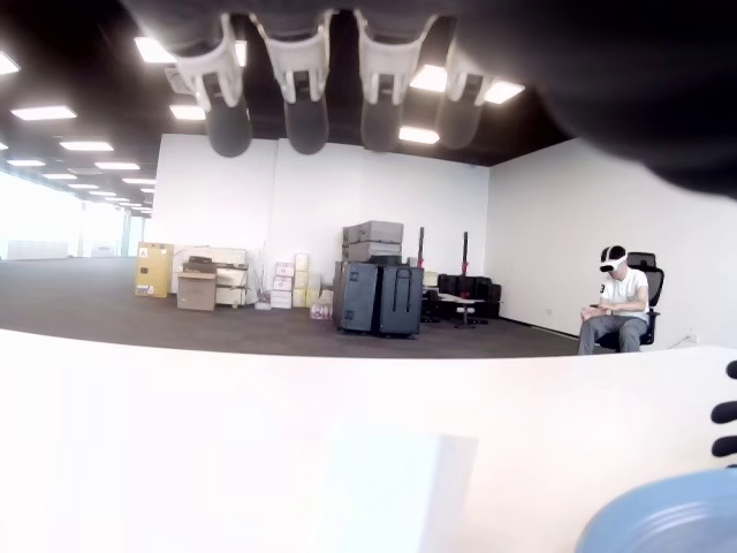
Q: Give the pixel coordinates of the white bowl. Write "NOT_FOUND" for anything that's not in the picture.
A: NOT_FOUND
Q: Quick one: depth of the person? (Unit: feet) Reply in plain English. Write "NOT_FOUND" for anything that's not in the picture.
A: The depth is 11.1 ft.
